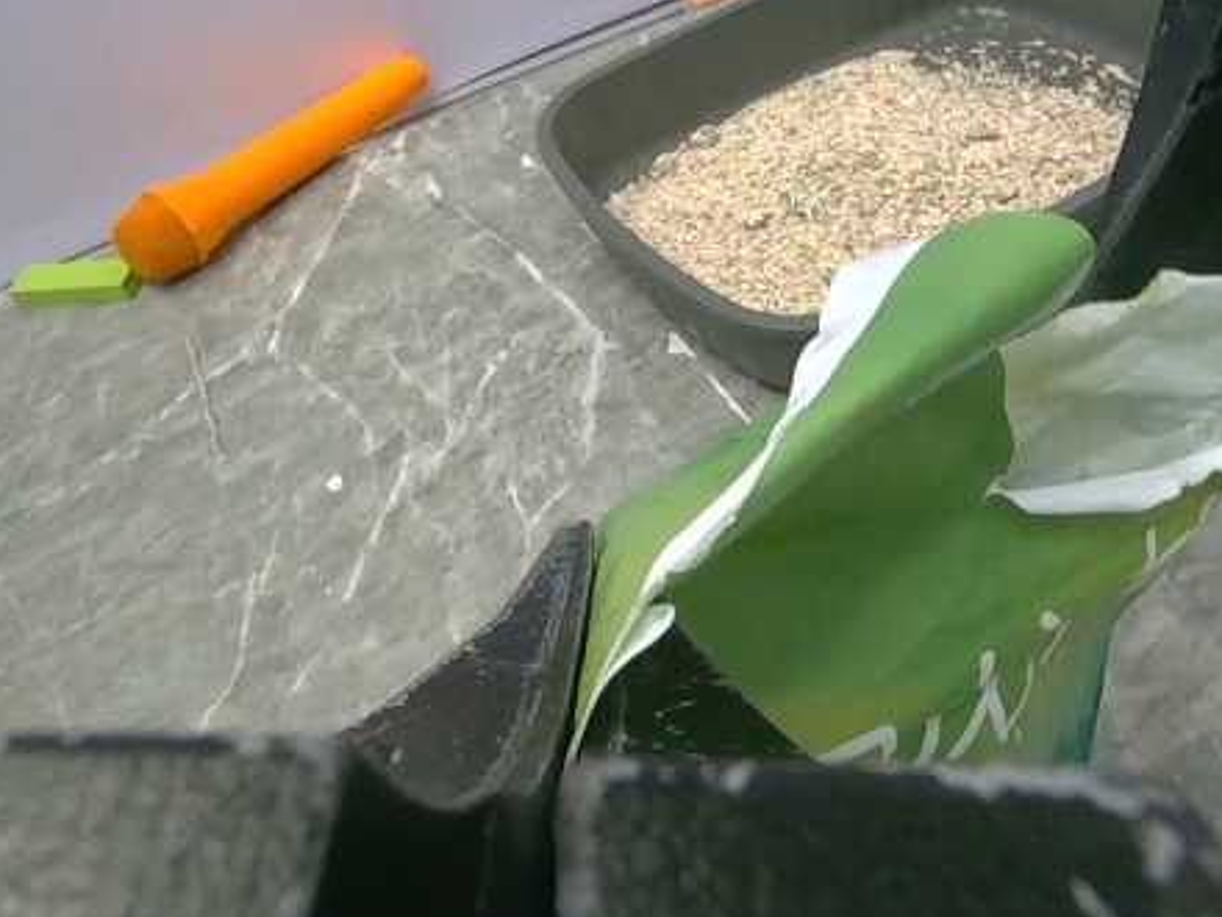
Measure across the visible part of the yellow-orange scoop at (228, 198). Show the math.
True span: about 21.3 cm
Opposite edges: (120, 257), (409, 101)
Apparent span = sqrt((409 - 120)^2 + (257 - 101)^2) = 328 px
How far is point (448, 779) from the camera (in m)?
0.070
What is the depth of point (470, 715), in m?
0.085
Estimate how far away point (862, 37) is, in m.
0.675
